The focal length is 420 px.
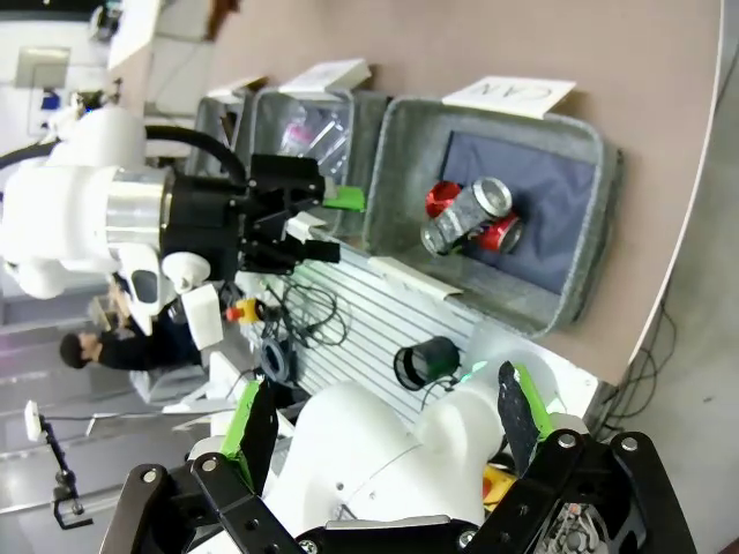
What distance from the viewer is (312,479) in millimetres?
416

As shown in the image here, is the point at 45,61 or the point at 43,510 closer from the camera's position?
the point at 43,510

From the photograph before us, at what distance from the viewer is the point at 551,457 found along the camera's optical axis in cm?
8.9

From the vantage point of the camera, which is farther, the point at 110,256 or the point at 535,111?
the point at 535,111

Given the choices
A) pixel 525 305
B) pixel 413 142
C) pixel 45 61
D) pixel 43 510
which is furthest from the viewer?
pixel 45 61

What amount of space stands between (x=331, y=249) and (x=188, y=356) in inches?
96.01

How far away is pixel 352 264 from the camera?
37.40 inches

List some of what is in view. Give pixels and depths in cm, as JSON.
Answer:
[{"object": "basket", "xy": [589, 231], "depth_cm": 36.7}]

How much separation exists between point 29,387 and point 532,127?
464.8cm

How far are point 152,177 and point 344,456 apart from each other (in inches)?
12.81

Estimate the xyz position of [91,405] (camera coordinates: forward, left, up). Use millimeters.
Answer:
(3388, 2732, -1193)

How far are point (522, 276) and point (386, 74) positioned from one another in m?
0.387

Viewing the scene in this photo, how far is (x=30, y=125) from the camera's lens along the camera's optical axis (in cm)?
377.1

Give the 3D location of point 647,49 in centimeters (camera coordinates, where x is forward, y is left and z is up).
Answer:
(34.9, -31.5, 26.7)

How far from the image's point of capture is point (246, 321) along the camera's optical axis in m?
1.230

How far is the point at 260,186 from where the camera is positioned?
1.079 ft

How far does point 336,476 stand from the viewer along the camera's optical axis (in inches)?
16.20

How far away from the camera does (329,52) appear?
0.712m
